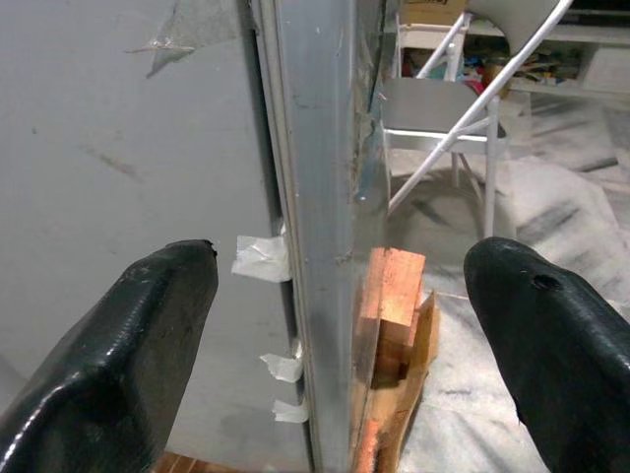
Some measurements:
Let me know the depth of pixel (578, 291).
Options: 3.8 centimeters | 6.8 centimeters
6.8 centimeters
does pixel (354, 154) exceed 50 centimeters in distance from the camera
Options: No | Yes
No
Order pixel (379, 414) and pixel (563, 238) by distance to the camera: which is closest?
Options: pixel (379, 414) | pixel (563, 238)
pixel (379, 414)
Which is the far one, pixel (504, 16) or pixel (80, 167)?
Options: pixel (80, 167) | pixel (504, 16)
pixel (504, 16)
At what distance from the camera does pixel (273, 107) appear?
Options: 17.2 centimeters | 25.4 centimeters
17.2 centimeters
